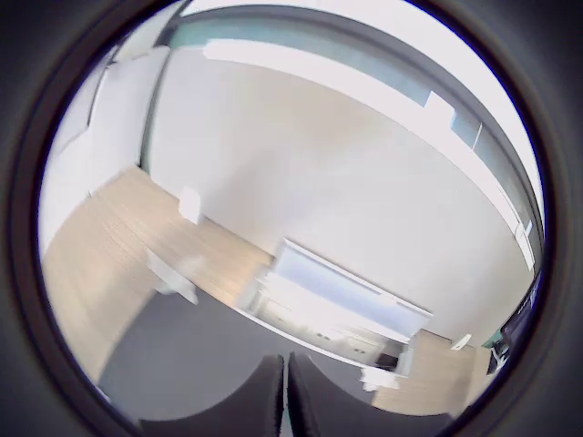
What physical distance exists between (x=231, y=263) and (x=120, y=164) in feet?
1.301

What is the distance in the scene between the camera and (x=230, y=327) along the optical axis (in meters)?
0.335

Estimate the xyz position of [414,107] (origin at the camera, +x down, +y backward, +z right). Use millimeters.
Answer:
(-136, -228, 139)

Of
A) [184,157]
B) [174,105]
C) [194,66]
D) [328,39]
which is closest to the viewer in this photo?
[328,39]

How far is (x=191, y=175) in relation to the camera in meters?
0.420

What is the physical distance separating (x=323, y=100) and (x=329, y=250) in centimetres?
22.3

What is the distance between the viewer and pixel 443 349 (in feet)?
1.295

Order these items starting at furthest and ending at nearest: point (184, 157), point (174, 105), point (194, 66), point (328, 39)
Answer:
point (184, 157) > point (174, 105) > point (194, 66) > point (328, 39)

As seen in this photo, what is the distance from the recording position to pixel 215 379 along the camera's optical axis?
0.854ft

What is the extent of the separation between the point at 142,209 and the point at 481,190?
588 millimetres

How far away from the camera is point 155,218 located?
428 millimetres

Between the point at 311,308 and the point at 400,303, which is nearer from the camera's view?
the point at 400,303

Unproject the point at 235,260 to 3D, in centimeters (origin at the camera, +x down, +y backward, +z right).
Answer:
(6.0, -43.0, -9.9)

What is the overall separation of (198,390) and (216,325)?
4.79 inches

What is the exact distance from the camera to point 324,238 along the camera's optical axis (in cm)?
38.3

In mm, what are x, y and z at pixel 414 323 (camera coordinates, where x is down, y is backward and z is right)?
(182, -390, 224)

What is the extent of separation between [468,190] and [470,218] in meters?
0.044

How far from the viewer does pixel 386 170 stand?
0.954 feet

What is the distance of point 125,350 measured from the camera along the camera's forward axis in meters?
0.219

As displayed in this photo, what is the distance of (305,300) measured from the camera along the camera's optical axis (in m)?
0.433

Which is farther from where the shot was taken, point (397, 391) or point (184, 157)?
point (184, 157)

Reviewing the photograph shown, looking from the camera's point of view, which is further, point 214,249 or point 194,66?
point 214,249

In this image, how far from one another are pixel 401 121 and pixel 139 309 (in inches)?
17.04
